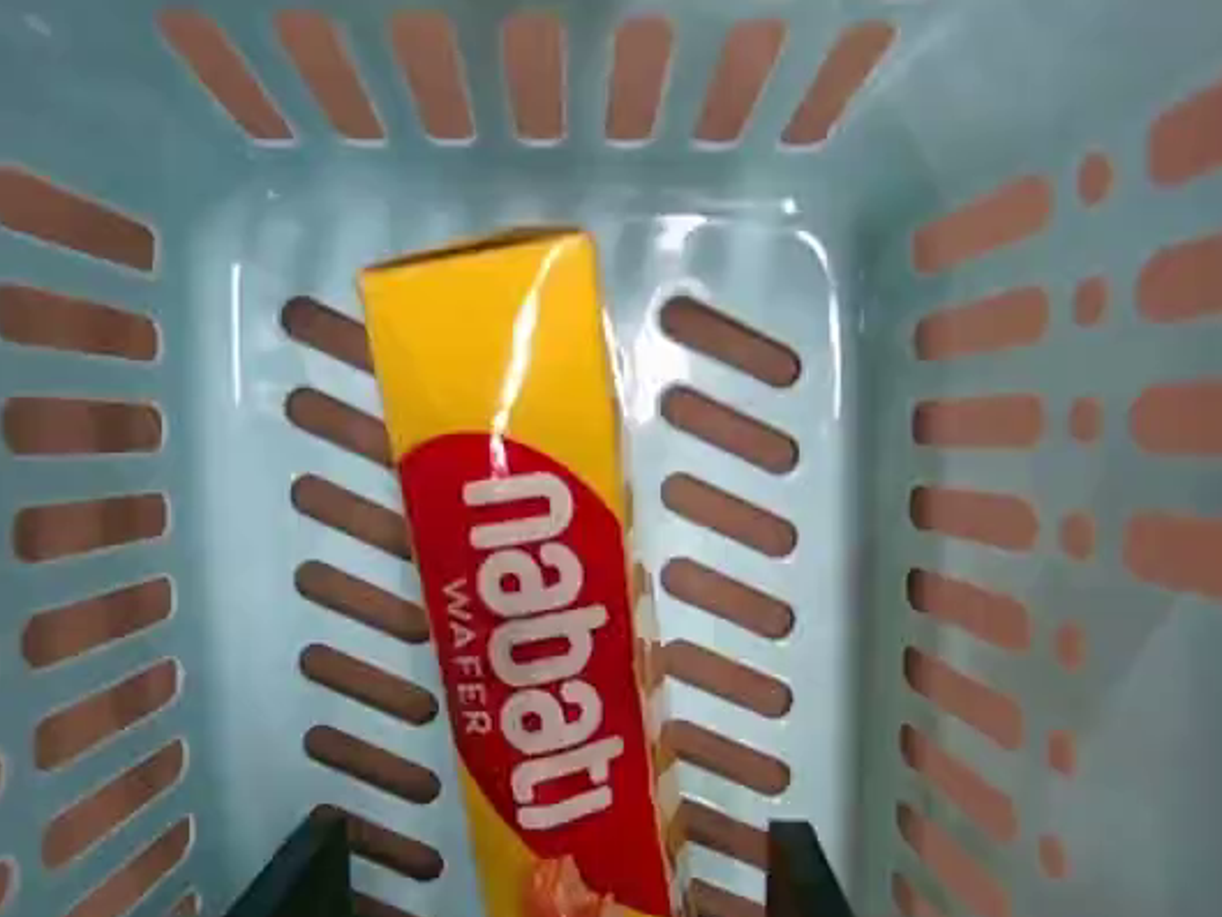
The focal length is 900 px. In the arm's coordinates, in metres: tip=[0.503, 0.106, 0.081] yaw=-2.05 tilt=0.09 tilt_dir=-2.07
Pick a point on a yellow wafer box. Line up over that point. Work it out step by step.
Yellow wafer box: at (539, 661)
Going straight down, the gripper lands at: (561, 848)
Offset right in the picture ≈ -0.004 m
Offset up in the picture ≈ 0.038 m
Picture right, in the arm's axes = (cos(yaw), sin(yaw)) = (cos(-2.05), sin(-2.05)) = (-0.461, -0.887)
Picture up, in the arm's axes = (-sin(yaw), cos(yaw)) = (0.887, -0.461)
Move = offset right × picture right + offset up × picture up = -0.004 × (-0.461, -0.887) + 0.038 × (0.887, -0.461) = (0.036, -0.014) m
Goal = tip + move = (0.503, 0.106) + (0.036, -0.014) = (0.539, 0.092) m
Length of the move = √(0.036² + (-0.014)²) = 0.039 m
Already lined up (within 0.02 m)? 0.039 ≥ 0.02, so no
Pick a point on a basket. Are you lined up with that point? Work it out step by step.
Basket: at (791, 248)
Going straight down, the gripper lands at: (561, 848)
Offset right in the picture ≈ 0.059 m
Offset up in the picture ≈ 0.118 m
Picture right, in the arm's axes = (cos(yaw), sin(yaw)) = (cos(-2.05), sin(-2.05)) = (-0.461, -0.887)
Picture up, in the arm's axes = (-sin(yaw), cos(yaw)) = (0.887, -0.461)
Move = offset right × picture right + offset up × picture up = 0.059 × (-0.461, -0.887) + 0.118 × (0.887, -0.461) = (0.077, -0.107) m
Goal = tip + move = (0.503, 0.106) + (0.077, -0.107) = (0.580, -0.001) m
Length of the move = √(0.077² + (-0.107)²) = 0.132 m
Lined up (within 0.02 m)? 0.132 ≥ 0.02, so no
